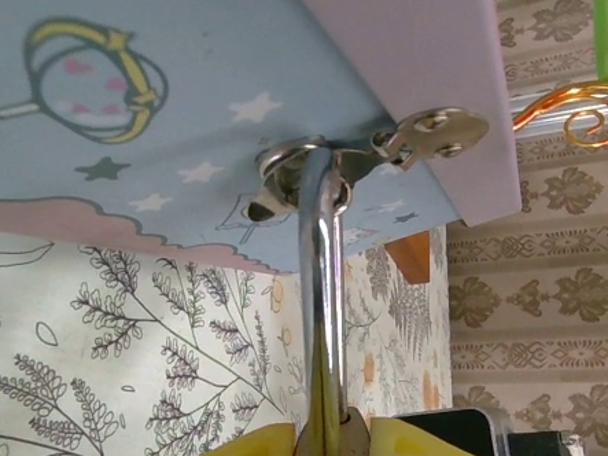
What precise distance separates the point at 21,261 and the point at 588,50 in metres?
0.69

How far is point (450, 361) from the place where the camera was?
60.2 centimetres

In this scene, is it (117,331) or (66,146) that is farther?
(117,331)

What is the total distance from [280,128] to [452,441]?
0.15 metres

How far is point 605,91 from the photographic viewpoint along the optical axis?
331 mm

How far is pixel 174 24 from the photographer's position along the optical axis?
0.173 feet

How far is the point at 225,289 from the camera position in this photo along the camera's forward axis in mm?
187

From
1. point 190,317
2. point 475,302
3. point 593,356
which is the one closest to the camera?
point 190,317

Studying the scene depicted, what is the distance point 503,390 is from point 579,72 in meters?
0.41

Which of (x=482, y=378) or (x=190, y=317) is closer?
(x=190, y=317)

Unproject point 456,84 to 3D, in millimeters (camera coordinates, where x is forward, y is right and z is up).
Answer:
(69, 20, 19)

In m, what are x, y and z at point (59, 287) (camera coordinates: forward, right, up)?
(0.123, -0.055, -0.014)

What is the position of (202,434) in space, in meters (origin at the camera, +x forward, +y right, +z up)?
(0.164, -0.032, -0.064)

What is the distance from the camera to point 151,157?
7.8cm

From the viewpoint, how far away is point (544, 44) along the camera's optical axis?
25.06 inches

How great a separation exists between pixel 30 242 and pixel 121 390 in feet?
0.14

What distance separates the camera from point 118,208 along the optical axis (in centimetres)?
9.3

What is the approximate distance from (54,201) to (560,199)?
2.329 feet

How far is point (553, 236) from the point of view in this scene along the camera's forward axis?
2.206 ft

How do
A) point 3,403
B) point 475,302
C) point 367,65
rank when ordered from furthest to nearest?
point 475,302
point 3,403
point 367,65

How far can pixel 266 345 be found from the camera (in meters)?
0.21

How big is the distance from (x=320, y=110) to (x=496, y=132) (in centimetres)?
3.3

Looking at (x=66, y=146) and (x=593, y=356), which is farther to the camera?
(x=593, y=356)
